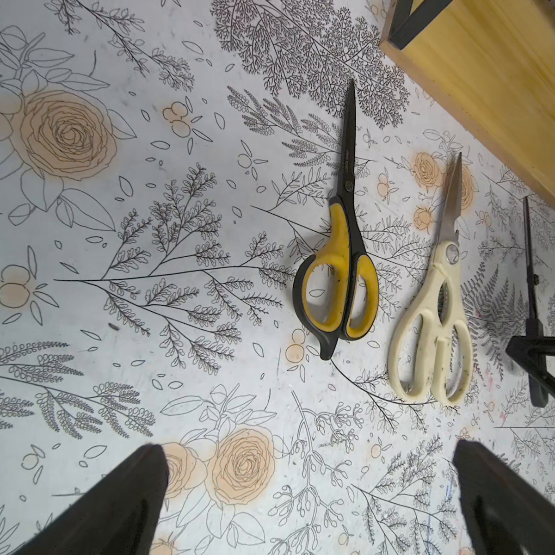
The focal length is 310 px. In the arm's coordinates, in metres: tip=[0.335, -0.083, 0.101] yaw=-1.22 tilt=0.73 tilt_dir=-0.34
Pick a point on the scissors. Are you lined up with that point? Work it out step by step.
Scissors: at (343, 253)
Going straight down, the gripper lands at: (224, 387)
Offset right in the picture ≈ 0.070 m
Offset up in the picture ≈ 0.072 m
Picture right, in the arm's axes = (cos(yaw), sin(yaw)) = (cos(-1.22), sin(-1.22)) = (0.344, -0.939)
Picture up, in the arm's axes = (-sin(yaw), cos(yaw)) = (0.939, 0.344)
Move = offset right * picture right + offset up * picture up = 0.070 * (0.344, -0.939) + 0.072 * (0.939, 0.344) = (0.092, -0.041) m
Goal = tip + move = (0.335, -0.083) + (0.092, -0.041) = (0.427, -0.124) m
Distance to move = sqrt(0.092^2 + (-0.041)^2) = 0.101 m
Lined up (within 0.02 m)? 0.101 >= 0.02, so no
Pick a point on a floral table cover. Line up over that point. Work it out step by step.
Floral table cover: at (93, 178)
Going straight down, the gripper lands at: (224, 387)
Offset right in the picture ≈ -0.064 m
Offset up in the picture ≈ 0.098 m
Picture right, in the arm's axes = (cos(yaw), sin(yaw)) = (cos(-1.22), sin(-1.22)) = (0.344, -0.939)
Picture up, in the arm's axes = (-sin(yaw), cos(yaw)) = (0.939, 0.344)
Move = offset right * picture right + offset up * picture up = -0.064 * (0.344, -0.939) + 0.098 * (0.939, 0.344) = (0.070, 0.094) m
Goal = tip + move = (0.335, -0.083) + (0.070, 0.094) = (0.405, 0.011) m
Distance to move = sqrt(0.070^2 + 0.094^2) = 0.117 m
Lined up to begin with (within 0.02 m)? 0.117 >= 0.02, so no
